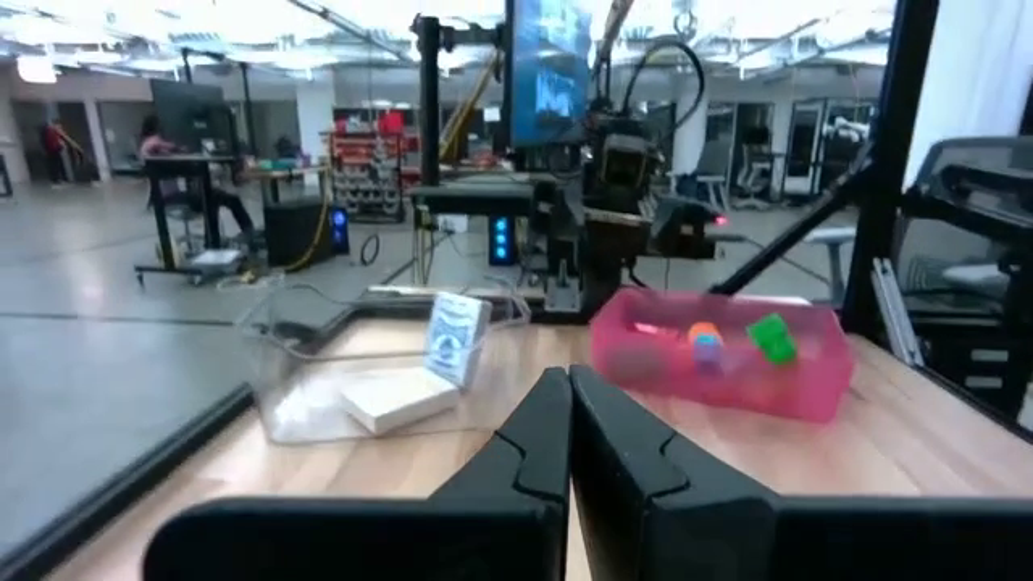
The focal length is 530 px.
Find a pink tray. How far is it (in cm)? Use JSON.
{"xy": [643, 360], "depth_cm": 54.3}
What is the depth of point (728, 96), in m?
4.348
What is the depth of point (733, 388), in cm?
51.4
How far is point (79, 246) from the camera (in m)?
4.778
